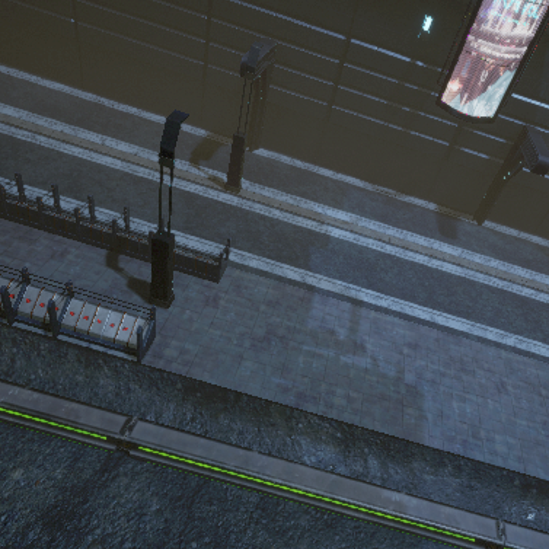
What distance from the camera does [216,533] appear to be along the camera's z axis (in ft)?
35.6

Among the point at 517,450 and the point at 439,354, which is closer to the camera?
the point at 517,450

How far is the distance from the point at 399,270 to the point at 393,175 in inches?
273

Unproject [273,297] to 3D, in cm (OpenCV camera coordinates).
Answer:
(3, 86, 1596)

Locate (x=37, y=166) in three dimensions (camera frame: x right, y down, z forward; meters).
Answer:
(-8.86, -3.96, 19.17)

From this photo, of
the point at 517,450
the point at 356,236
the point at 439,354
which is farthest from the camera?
the point at 356,236

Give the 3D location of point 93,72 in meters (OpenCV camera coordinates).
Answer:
(-8.49, -9.58, 24.39)

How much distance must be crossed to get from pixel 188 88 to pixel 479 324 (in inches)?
680

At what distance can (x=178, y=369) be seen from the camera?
1303 cm

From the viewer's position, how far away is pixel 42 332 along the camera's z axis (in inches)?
519

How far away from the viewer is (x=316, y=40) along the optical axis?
68.1 ft

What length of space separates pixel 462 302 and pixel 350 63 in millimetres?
11573

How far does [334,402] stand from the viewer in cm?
1303

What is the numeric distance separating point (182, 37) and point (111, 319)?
14.7m

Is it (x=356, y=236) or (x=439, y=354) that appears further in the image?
(x=356, y=236)

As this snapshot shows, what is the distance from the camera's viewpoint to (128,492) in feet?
37.1

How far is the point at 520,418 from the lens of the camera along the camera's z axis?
13744mm

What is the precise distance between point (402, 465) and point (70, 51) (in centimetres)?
2353

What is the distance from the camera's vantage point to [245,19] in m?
21.0

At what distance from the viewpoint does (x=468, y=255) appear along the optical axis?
2055cm

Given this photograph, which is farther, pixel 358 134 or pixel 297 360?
pixel 358 134

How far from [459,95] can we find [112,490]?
20.0 m

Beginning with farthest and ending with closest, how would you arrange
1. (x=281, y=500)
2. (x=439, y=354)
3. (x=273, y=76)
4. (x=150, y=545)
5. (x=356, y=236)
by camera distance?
(x=273, y=76), (x=356, y=236), (x=439, y=354), (x=281, y=500), (x=150, y=545)
